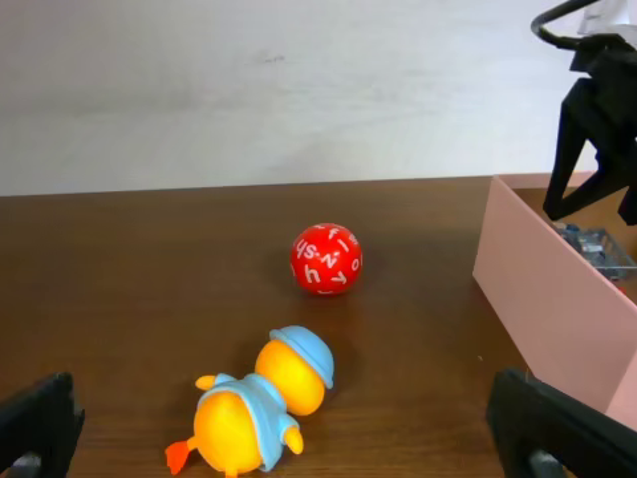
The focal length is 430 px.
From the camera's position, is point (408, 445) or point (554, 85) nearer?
point (408, 445)

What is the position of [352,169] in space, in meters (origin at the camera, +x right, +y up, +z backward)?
(0.048, 0.102, -0.638)

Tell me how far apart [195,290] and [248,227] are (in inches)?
5.24

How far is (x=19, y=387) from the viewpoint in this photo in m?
0.312

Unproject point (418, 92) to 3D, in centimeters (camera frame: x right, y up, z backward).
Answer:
(13.3, 19.7, -58.9)

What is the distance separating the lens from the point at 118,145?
602mm

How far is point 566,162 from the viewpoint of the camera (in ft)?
0.956

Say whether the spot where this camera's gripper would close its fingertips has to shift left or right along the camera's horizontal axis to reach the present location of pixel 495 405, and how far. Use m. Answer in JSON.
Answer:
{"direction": "right", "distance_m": 0.046}

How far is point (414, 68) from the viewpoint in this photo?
57.3 cm

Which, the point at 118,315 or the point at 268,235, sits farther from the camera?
the point at 268,235

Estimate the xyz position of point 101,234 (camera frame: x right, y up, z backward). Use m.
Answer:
(-0.271, 0.006, -0.517)

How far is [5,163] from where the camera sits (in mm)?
606

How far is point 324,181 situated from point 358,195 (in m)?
0.070

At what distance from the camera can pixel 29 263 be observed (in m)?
0.462

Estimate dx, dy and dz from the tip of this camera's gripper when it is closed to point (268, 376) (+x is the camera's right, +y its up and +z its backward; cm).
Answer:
(-2.4, -5.4, -17.9)

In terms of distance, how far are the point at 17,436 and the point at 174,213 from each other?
52.0cm

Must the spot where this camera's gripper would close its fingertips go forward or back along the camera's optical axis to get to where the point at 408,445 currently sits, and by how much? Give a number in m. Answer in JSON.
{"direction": "forward", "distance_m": 0.177}

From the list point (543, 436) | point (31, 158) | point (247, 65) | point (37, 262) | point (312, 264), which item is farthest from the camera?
point (31, 158)

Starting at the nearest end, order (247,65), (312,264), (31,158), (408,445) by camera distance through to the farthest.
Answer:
(408,445) < (312,264) < (247,65) < (31,158)

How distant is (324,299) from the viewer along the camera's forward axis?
0.402 meters

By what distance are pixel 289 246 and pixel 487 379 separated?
0.247 metres

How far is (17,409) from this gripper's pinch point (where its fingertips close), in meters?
0.051

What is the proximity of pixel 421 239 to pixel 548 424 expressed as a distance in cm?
42.4

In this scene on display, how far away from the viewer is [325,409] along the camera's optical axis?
11.62 inches

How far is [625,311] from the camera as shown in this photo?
0.237 meters

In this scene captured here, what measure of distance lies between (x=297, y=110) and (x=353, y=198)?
0.467 feet

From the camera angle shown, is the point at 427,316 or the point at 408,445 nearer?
the point at 408,445
